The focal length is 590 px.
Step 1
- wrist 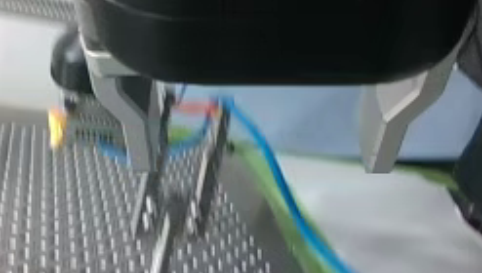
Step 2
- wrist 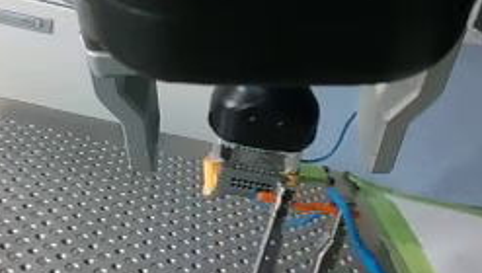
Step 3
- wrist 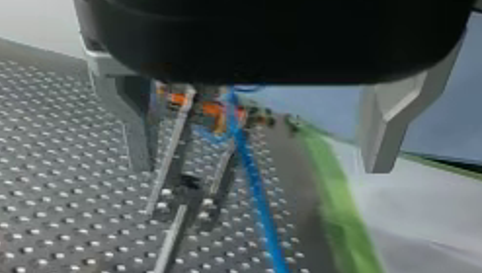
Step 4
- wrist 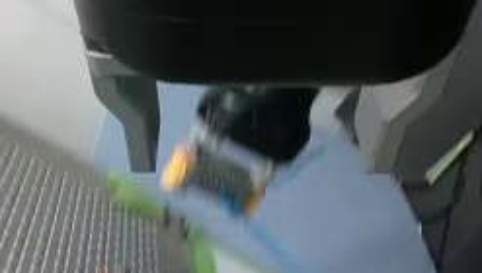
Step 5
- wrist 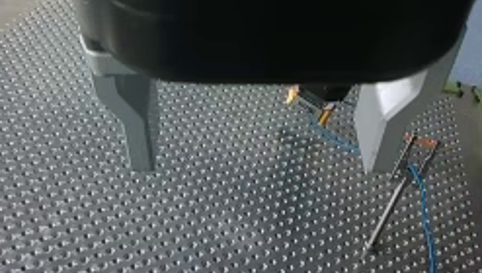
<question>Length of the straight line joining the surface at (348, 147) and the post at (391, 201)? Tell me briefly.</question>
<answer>Roughly 0.196 meters in a straight line.</answer>
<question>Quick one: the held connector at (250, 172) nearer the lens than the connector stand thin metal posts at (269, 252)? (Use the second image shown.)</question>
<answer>no</answer>
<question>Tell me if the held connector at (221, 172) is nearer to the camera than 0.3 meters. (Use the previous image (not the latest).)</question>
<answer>no</answer>
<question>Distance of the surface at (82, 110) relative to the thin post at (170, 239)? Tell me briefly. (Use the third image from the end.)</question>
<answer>0.341 meters</answer>
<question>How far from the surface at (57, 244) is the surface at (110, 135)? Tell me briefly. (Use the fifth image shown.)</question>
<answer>0.189 meters</answer>
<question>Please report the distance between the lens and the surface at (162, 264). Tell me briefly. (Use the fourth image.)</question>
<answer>The camera is 0.641 meters from the surface at (162, 264).</answer>
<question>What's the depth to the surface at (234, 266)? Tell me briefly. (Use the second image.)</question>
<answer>I'd estimate 0.479 meters.</answer>
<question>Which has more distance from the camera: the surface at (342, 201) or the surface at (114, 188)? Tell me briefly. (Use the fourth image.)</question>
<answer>That's the surface at (342, 201).</answer>
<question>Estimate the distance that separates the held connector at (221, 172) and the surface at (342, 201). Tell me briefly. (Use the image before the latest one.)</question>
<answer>I get 0.748 meters.</answer>
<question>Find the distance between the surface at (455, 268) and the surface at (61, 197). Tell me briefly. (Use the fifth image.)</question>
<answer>My estimate is 0.465 meters.</answer>
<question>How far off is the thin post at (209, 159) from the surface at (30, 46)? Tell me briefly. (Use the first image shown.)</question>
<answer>~0.934 meters</answer>
